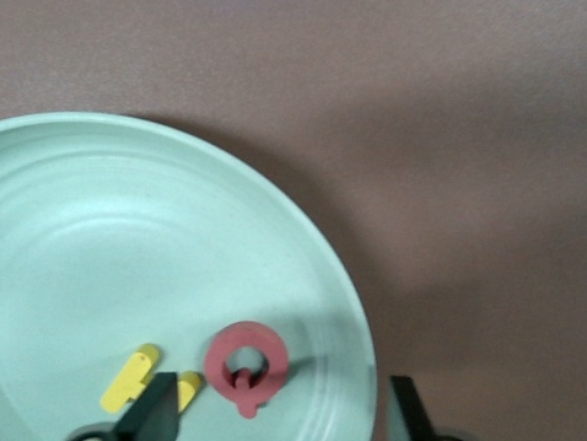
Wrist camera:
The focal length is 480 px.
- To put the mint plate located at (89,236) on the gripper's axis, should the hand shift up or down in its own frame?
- Up.
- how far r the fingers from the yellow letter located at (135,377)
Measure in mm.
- 66 millimeters.
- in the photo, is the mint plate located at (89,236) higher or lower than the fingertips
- Higher.
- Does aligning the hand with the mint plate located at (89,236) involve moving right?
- No.
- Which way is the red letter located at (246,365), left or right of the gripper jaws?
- Left.
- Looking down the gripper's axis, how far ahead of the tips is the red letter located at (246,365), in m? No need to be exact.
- 0.03 meters.
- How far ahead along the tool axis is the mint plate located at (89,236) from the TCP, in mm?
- 26 millimeters.
